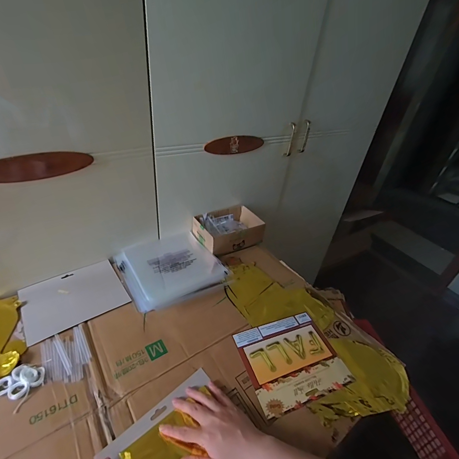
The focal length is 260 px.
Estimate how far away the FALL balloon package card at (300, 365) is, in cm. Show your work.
Opposite edges: (259, 404), (347, 368)
True size ≈ 19.0 cm
Size in the image = √((347 - 259)² + (404 - 368)²) = 95 px
Depth = focal length × true size / size in the image = 260 × 19.0 / 95 = 52.0 cm
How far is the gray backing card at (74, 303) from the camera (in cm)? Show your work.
Opposite edges: (21, 319), (118, 276)
True size ≈ 23.5 cm
Size in the image = √((118 - 21)² + (319 - 276)²) = 106 px
Depth = focal length × true size / size in the image = 260 × 23.5 / 106 = 57.6 cm
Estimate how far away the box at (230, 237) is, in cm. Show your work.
Opposite edges: (196, 238), (263, 221)
True size ≈ 21.2 cm
Size in the image = √((263 - 196)² + (238 - 221)²) = 69 px
Depth = focal length × true size / size in the image = 260 × 21.2 / 69 = 79.9 cm
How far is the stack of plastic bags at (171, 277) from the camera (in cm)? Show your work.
Opposite edges: (124, 285), (211, 253)
True size ≈ 24.2 cm
Size in the image = √((211 - 124)² + (285 - 253)²) = 93 px
Depth = focal length × true size / size in the image = 260 × 24.2 / 93 = 67.7 cm
